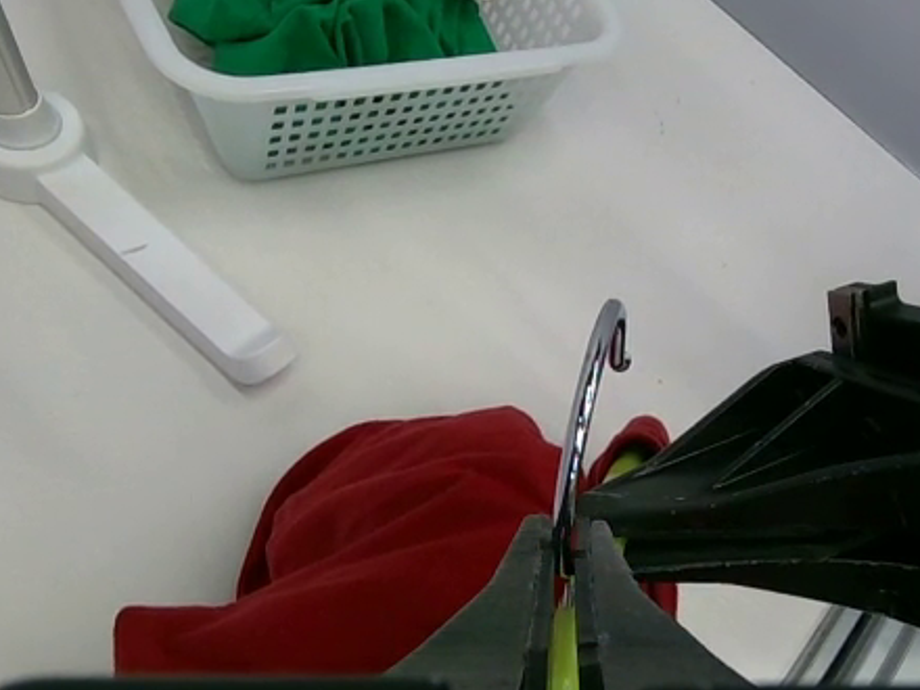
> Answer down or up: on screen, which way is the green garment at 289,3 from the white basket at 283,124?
up
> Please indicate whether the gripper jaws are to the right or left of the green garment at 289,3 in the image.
right
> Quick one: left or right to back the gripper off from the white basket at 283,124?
right
